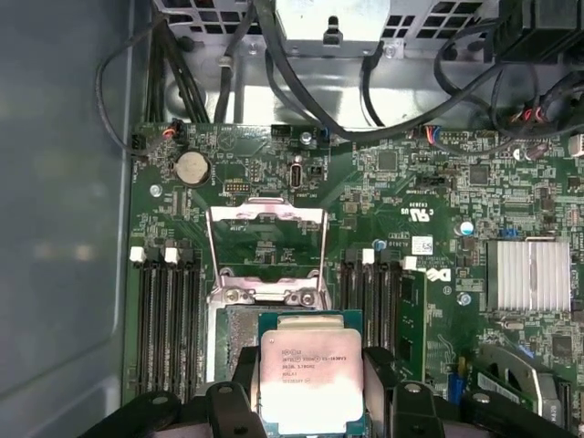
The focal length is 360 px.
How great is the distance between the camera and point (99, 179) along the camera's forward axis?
0.20m

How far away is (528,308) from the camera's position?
21.4 cm

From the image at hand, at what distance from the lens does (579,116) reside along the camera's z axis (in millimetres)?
218

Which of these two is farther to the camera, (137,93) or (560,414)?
(137,93)

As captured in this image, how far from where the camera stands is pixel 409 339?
0.20m

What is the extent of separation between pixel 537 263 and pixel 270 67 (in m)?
0.21

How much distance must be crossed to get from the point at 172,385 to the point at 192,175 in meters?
0.13

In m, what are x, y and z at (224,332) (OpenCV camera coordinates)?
(-0.040, 0.067, 0.221)

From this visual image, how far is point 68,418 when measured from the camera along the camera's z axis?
0.589 ft

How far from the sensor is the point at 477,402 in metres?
0.10

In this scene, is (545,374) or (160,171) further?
(160,171)

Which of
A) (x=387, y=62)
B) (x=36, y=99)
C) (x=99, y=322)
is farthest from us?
(x=387, y=62)

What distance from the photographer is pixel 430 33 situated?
0.23 meters

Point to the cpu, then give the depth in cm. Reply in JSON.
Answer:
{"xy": [310, 376], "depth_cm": 15.2}

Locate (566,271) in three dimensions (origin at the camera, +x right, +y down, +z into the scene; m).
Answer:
(0.168, 0.029, 0.217)

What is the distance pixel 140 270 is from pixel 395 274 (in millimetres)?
155

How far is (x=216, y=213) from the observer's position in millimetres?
225

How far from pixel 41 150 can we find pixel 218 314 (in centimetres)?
12.8
